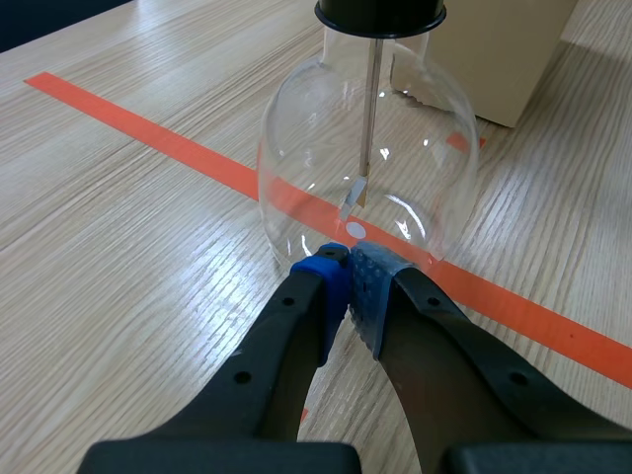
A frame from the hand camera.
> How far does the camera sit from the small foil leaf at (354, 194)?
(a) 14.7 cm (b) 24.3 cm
(a) 14.7 cm
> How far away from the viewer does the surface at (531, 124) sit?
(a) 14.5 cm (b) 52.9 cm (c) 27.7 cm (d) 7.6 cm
(c) 27.7 cm
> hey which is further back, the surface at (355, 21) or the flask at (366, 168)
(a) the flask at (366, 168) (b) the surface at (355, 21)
(a) the flask at (366, 168)
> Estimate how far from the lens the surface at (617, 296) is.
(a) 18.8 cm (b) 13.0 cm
(a) 18.8 cm
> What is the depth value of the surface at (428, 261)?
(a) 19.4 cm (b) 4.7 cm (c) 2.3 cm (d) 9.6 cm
(a) 19.4 cm
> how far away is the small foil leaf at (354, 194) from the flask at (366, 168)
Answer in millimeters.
12 mm
